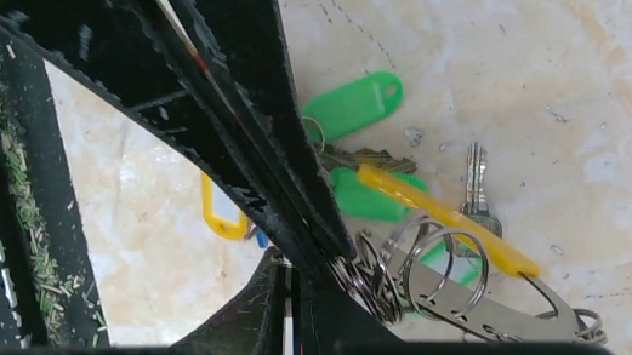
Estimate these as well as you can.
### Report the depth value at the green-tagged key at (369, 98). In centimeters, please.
around 21.3 centimeters

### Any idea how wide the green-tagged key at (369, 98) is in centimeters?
around 2.0 centimeters

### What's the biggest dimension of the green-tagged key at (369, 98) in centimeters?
around 4.2 centimeters

